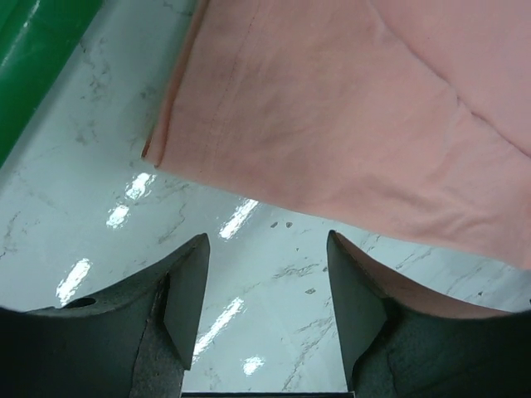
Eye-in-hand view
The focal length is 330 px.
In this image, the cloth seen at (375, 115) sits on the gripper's right.
